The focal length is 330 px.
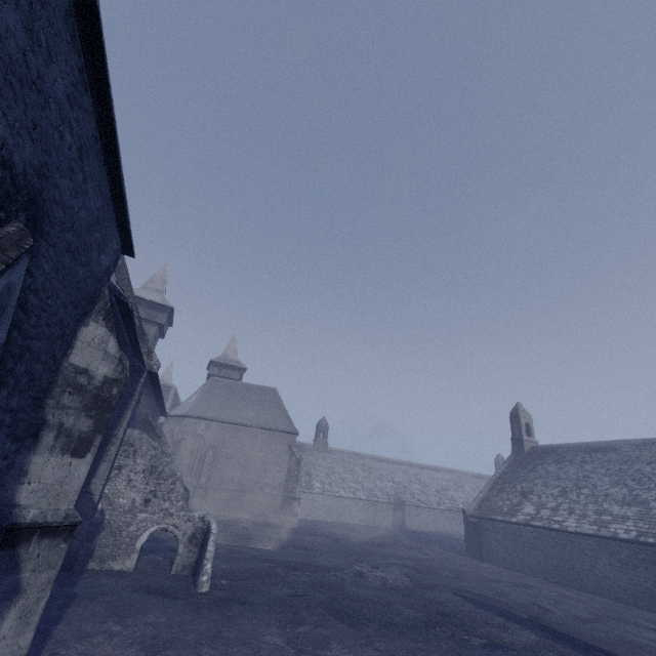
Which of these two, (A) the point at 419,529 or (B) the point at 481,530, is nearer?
(B) the point at 481,530

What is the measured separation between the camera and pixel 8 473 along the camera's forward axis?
194 inches

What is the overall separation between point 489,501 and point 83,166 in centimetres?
3185

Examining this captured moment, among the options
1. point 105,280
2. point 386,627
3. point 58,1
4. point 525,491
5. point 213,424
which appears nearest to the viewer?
point 58,1

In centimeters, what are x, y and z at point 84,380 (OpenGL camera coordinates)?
(-450, -98, -606)

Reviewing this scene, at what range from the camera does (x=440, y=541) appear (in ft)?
109

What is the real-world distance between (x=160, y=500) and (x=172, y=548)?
5009 mm

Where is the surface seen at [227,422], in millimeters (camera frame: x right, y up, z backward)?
(-9008, -8460, -29266)

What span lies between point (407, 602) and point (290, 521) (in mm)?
16600

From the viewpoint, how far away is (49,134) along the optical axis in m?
3.64

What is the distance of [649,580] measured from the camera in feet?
53.0

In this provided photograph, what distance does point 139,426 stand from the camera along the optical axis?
1630 centimetres

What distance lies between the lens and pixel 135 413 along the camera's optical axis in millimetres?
14031

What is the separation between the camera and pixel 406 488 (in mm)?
46938

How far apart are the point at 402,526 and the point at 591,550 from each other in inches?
1098

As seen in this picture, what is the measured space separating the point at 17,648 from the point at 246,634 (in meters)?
4.82

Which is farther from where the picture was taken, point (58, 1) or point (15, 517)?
point (15, 517)

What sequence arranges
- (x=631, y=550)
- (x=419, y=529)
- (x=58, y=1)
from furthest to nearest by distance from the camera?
(x=419, y=529), (x=631, y=550), (x=58, y=1)

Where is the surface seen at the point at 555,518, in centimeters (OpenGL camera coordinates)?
(1467, -1228, -2119)

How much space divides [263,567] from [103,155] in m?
16.1

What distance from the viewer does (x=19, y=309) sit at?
404 centimetres

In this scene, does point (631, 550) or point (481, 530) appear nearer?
point (631, 550)

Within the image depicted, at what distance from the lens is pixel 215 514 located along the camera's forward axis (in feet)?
86.5
